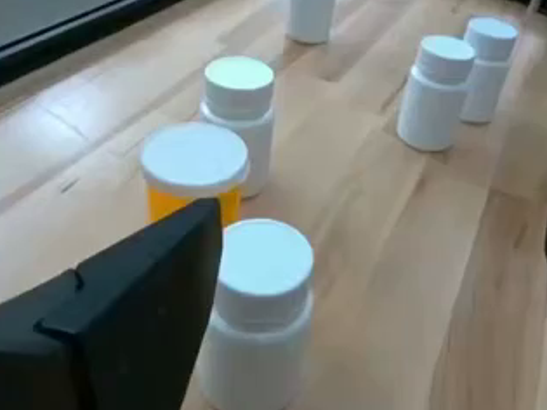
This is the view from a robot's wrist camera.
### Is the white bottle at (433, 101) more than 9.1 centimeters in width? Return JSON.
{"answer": false}

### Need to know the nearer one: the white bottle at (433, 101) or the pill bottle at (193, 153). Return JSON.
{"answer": "pill bottle"}

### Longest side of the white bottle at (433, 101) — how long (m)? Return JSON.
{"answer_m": 0.075}

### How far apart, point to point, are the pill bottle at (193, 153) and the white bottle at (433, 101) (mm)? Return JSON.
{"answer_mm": 177}

